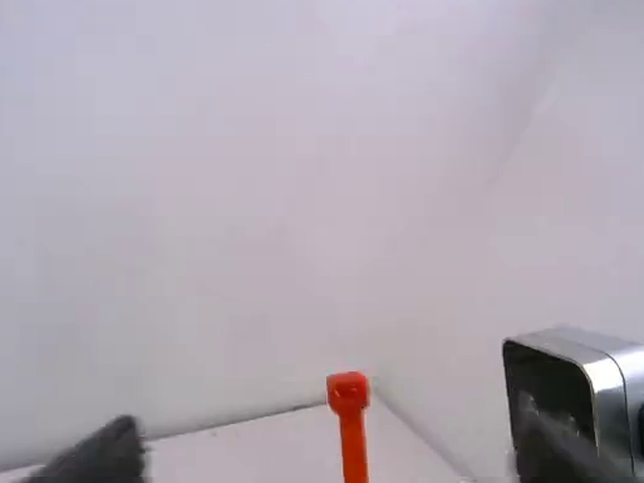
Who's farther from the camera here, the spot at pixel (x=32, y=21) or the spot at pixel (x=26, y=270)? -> The spot at pixel (x=26, y=270).
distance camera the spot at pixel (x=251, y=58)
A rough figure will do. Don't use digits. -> Fifty centimetres.
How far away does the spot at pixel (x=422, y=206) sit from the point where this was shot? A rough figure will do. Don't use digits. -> Eighty-five centimetres.
